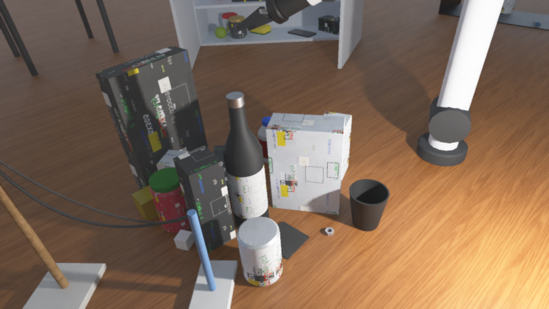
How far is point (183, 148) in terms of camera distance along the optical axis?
2.914 feet

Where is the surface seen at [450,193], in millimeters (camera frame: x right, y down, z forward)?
(404, 89, 805)

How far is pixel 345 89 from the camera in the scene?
4.196ft

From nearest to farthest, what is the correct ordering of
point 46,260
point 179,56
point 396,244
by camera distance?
point 46,260, point 396,244, point 179,56

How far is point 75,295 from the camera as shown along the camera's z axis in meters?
0.633

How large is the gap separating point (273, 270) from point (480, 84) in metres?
1.054

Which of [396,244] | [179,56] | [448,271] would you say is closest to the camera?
[448,271]

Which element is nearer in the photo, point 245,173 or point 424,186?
point 245,173

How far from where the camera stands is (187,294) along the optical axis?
0.636m

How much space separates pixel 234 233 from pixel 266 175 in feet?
0.703

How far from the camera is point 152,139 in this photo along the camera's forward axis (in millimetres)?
808

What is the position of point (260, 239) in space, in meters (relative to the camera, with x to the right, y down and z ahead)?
(-0.024, 0.142, 0.588)

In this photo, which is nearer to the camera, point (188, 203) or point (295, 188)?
point (188, 203)

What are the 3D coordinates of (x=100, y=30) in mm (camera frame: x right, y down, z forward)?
(-1062, -755, 2148)

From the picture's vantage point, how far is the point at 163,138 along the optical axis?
83.0 cm

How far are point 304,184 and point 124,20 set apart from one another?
2126mm

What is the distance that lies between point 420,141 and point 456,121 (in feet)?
0.391

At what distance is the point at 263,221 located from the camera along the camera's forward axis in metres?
0.621

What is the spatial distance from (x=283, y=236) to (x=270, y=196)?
13.3cm

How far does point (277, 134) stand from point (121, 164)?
532 mm

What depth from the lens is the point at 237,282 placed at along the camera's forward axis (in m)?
0.649

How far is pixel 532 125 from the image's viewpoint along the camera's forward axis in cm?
101.0
